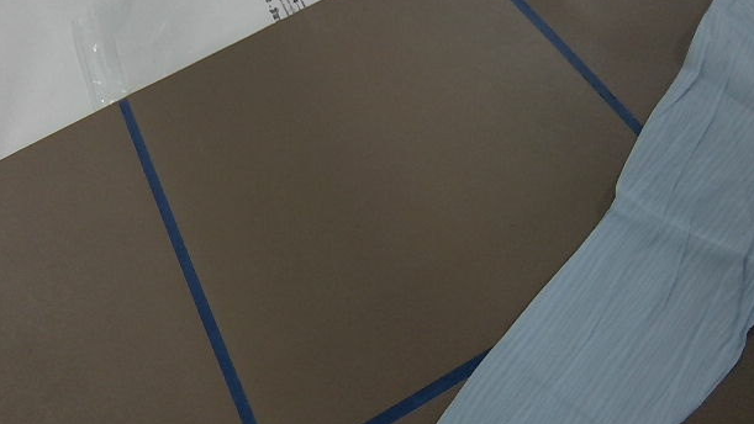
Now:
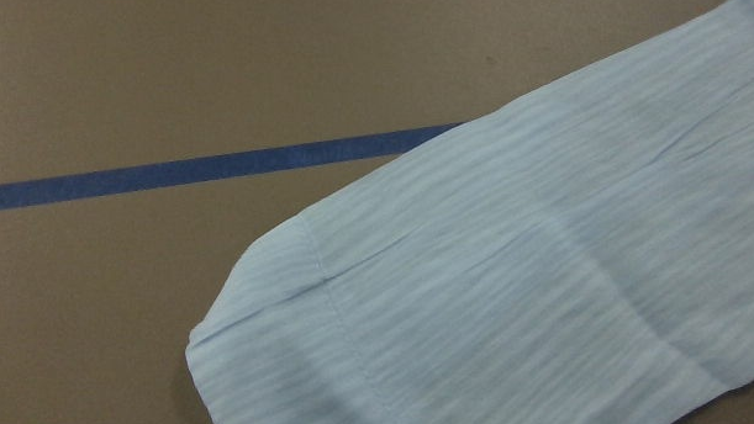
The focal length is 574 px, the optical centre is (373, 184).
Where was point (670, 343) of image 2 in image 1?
out of view
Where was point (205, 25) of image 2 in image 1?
[342, 342]
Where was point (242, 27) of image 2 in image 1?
[361, 336]
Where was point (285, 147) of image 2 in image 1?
[408, 398]
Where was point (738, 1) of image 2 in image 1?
[610, 213]
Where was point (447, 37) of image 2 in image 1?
[463, 301]
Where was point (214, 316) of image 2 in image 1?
out of view
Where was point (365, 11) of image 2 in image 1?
[417, 301]
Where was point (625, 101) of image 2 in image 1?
[565, 307]
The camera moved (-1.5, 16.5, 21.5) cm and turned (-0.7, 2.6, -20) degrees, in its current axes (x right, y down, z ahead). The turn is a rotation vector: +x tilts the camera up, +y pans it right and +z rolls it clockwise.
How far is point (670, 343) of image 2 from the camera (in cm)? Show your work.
In image 1: out of view, so can't triangulate
Depth ≈ 19.4 cm
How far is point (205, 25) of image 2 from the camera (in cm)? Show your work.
In image 1: (342, 342)
Lens distortion: small
Corrected for the turn = (342, 342) rotated by (0.7, -2.6, 20) degrees = (265, 311)
Parallax in y = 311 - 25 = 286 px
Pixels from centre = 311 - 184 = 127 px
Depth = (focal length × move down - pixels from centre × move ahead) / parallax = (574 × 16.5 - 127 × 21.5) / 286 = (9471 - 2730.5) / 286 = 6740.5 / 286 = 23.6 cm
